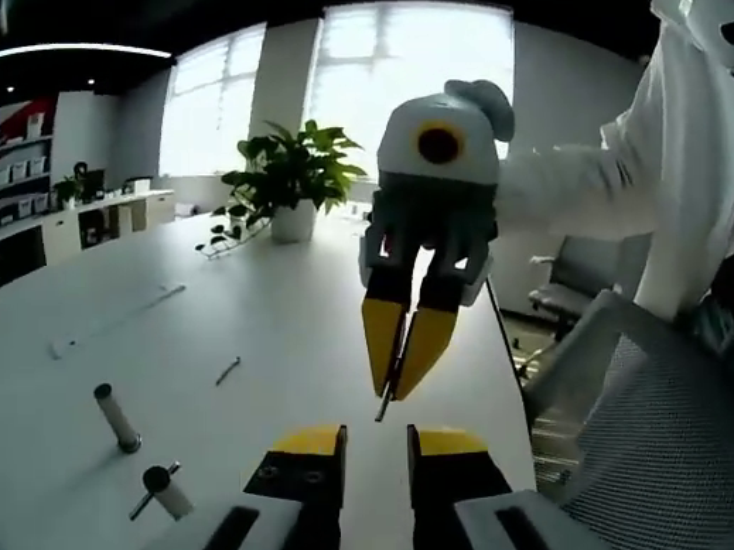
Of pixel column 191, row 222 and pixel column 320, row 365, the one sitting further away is pixel column 191, row 222.
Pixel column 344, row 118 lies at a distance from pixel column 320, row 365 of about 255.8 centimeters.
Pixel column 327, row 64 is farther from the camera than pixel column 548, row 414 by 201.0 centimeters.
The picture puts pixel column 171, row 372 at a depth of 27.7 centimeters.
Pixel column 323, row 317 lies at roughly 45.0 centimeters from the camera.
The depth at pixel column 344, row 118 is 240.1 centimeters.
